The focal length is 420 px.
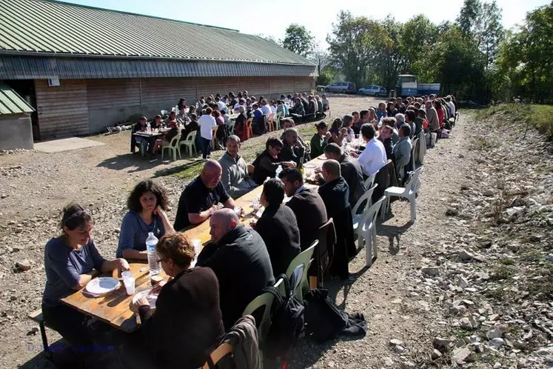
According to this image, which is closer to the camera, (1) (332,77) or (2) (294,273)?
(2) (294,273)

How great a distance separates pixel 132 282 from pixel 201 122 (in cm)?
948

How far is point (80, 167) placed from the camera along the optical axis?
37.0 feet

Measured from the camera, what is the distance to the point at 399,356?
404cm

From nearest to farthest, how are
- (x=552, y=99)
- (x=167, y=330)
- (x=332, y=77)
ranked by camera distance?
(x=167, y=330) → (x=552, y=99) → (x=332, y=77)

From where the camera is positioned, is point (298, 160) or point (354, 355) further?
point (298, 160)

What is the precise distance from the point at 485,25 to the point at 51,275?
203 feet

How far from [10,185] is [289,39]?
62.7m

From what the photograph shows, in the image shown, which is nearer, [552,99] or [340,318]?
[340,318]

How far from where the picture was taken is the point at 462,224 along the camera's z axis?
24.4 ft

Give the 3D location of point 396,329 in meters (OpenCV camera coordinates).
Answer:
(1.26, 1.52, 4.45)

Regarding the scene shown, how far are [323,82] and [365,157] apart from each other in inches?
2005

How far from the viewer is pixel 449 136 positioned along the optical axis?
1686 cm

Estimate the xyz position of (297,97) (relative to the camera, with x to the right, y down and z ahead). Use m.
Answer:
(1.10, -4.47, 21.78)

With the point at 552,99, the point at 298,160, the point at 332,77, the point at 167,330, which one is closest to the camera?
the point at 167,330

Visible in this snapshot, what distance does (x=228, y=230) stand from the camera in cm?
343

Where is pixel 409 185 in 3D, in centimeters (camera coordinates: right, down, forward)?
(229, 2, 732)

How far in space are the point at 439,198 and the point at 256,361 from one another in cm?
714

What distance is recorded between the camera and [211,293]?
282 centimetres

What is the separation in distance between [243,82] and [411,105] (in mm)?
14075

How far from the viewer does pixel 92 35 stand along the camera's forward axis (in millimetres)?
17812

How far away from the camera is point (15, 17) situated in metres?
16.0

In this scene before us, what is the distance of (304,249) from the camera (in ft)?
15.3
